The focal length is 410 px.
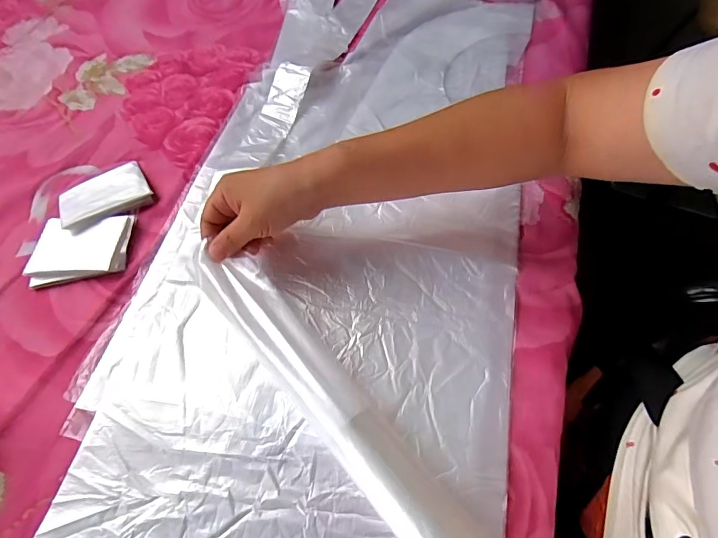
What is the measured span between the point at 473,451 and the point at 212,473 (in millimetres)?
186

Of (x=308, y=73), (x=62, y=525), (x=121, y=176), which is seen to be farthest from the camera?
(x=308, y=73)

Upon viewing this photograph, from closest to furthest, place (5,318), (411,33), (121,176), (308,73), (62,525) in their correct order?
1. (62,525)
2. (5,318)
3. (121,176)
4. (308,73)
5. (411,33)

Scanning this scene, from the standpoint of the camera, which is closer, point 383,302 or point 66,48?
point 383,302

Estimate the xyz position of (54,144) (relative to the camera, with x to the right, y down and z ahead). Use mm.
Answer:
(-346, -142, 469)

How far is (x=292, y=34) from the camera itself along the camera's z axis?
0.540m

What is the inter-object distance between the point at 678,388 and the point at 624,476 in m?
0.079

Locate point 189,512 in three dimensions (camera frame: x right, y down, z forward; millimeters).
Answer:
(-116, 167, 283)

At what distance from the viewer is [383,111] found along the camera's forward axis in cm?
46.4

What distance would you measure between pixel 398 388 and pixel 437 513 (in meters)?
0.092

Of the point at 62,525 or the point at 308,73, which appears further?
the point at 308,73

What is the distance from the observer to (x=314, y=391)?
281mm

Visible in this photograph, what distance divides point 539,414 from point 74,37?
73.0cm

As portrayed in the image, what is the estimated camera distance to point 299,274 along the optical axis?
1.213 ft

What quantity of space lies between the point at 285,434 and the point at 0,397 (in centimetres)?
23.3

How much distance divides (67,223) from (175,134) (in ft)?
0.489

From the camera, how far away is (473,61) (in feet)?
1.625

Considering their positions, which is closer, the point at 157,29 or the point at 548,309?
the point at 548,309

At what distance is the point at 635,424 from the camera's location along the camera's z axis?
0.320m

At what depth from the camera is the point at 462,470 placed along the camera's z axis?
0.935 ft

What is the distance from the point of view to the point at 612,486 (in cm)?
30.3

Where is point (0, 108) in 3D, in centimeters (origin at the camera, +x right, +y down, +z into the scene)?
(-43.8, -19.7, 50.5)

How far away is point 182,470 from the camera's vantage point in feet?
0.968
